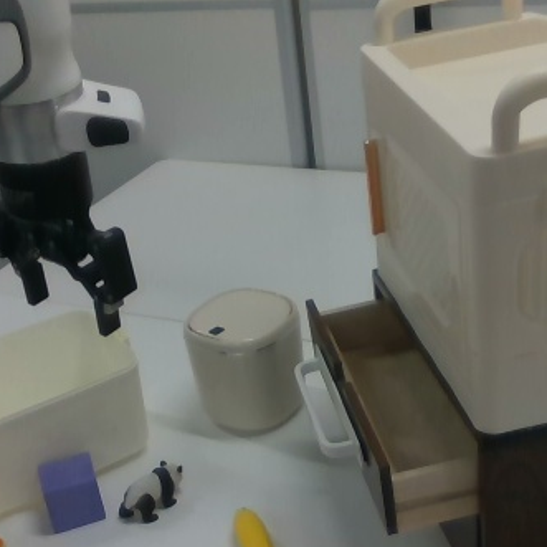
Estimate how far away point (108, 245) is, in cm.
82.0
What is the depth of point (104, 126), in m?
0.78
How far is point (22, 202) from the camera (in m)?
0.80
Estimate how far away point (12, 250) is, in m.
0.91
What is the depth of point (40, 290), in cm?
93.1
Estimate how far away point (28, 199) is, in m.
0.80
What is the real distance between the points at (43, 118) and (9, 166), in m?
0.07
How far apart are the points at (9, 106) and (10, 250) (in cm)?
18.7
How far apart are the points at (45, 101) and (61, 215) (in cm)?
9.8
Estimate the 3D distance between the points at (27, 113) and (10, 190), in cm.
7.6
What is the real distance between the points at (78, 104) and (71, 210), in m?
0.09
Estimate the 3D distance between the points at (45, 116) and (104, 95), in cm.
6.1
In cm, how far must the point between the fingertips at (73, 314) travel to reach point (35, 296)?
4.4
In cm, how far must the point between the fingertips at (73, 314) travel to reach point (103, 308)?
5.8
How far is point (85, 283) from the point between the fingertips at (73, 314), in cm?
6.7
